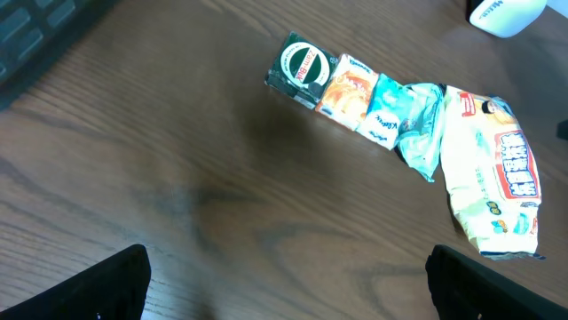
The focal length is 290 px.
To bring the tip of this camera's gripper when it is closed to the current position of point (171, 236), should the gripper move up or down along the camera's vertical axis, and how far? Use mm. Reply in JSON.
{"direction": "down", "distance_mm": 33}

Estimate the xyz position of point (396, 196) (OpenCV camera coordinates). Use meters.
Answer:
(0.126, 0.041, 0.329)

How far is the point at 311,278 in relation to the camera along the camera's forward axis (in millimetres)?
279

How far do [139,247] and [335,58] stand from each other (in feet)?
0.950

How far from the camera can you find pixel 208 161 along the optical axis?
0.277 m

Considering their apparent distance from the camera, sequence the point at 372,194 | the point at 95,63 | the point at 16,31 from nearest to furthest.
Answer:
the point at 16,31, the point at 95,63, the point at 372,194

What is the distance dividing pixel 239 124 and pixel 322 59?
0.115 metres

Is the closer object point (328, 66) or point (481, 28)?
point (328, 66)

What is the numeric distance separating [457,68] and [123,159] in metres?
0.440

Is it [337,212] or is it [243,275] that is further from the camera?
[337,212]

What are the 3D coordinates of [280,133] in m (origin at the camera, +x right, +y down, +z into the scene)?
(-0.005, -0.029, 0.306)

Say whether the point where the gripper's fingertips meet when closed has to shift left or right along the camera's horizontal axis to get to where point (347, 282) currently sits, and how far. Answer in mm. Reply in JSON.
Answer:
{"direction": "right", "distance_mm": 63}

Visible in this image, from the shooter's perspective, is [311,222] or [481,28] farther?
[481,28]

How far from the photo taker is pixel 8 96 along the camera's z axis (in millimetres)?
236

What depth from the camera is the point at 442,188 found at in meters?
0.350

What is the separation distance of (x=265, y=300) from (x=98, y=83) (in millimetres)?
253

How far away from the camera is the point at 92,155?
250mm

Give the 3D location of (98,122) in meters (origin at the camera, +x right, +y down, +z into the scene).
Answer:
(-0.169, -0.035, 0.257)

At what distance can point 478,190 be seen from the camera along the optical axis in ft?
1.143

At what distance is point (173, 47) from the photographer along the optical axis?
294 mm

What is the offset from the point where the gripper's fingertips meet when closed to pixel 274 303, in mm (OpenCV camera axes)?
(-9, 97, 169)

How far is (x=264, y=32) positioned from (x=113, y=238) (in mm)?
261

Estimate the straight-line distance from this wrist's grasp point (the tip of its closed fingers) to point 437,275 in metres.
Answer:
0.048

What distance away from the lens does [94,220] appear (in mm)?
239

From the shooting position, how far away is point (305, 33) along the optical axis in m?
0.347

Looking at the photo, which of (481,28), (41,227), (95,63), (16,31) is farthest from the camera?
(481,28)

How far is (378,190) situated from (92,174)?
0.927ft
